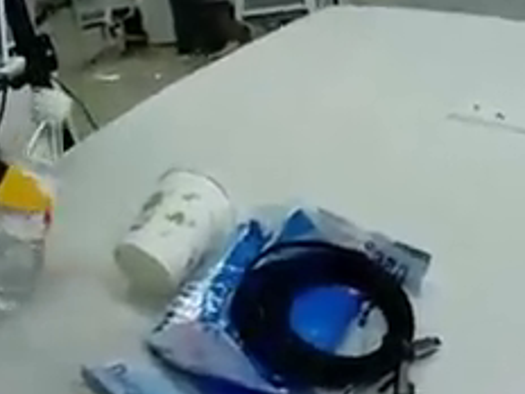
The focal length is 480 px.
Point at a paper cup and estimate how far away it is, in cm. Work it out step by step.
Location: (186, 218)
Opposite edges: (138, 289), (211, 180)
Apparent size = √((211 - 138)² + (289 - 180)²) = 131 px
Actual size ≈ 9.8 cm
Depth = focal length · actual size / apparent size = 480 · 9.8 / 131 = 35.9 cm
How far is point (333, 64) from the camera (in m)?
0.709
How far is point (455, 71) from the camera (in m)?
0.632
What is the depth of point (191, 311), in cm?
31.2
